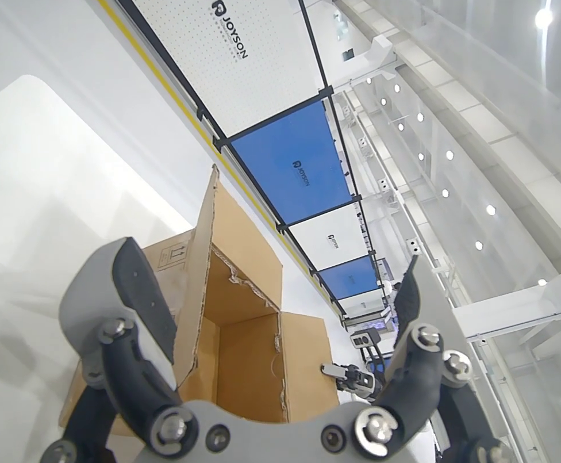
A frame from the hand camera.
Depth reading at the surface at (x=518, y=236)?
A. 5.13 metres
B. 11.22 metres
A.
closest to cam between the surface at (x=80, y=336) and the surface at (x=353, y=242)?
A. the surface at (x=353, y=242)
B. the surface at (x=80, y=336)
B.
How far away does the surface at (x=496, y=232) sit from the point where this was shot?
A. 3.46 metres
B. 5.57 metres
B.
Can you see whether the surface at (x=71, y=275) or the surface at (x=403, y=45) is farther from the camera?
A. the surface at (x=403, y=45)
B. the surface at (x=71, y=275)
A.
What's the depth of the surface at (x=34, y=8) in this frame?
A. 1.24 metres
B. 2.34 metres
A.
